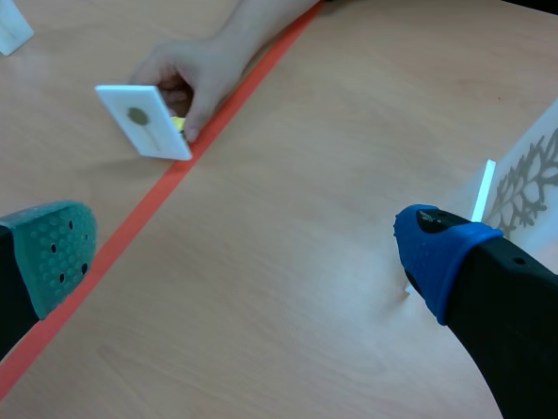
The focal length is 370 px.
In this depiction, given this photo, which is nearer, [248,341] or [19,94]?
[248,341]

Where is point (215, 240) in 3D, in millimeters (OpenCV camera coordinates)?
(-59, 29, 341)

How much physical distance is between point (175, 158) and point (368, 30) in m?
0.308

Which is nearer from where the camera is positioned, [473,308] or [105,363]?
[473,308]

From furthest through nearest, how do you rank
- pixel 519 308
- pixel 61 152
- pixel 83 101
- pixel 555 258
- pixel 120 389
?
pixel 83 101
pixel 61 152
pixel 555 258
pixel 120 389
pixel 519 308

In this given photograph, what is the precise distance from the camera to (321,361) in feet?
0.955

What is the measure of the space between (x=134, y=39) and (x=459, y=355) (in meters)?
0.511

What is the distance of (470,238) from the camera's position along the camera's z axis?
82 millimetres

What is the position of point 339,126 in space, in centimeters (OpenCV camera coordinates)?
(6.6, -9.1, 40.4)

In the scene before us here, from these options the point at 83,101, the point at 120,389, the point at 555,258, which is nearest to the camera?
the point at 120,389

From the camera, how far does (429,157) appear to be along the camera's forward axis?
1.260 ft

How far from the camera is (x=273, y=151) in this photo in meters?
0.389

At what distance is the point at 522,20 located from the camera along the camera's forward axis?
1.610 feet

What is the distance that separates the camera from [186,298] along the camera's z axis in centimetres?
31.5

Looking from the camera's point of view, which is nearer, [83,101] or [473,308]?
[473,308]

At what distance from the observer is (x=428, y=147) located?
39.0 centimetres

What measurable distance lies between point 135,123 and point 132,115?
10 mm

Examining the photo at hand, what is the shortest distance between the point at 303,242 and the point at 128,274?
0.159 metres

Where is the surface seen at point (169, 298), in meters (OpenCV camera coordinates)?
(-0.093, 0.077, 0.315)

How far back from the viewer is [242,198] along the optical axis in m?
0.362

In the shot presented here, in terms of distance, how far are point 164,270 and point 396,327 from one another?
8.08 inches

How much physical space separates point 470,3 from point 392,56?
6.58 inches

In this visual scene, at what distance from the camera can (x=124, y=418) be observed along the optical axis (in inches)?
10.72
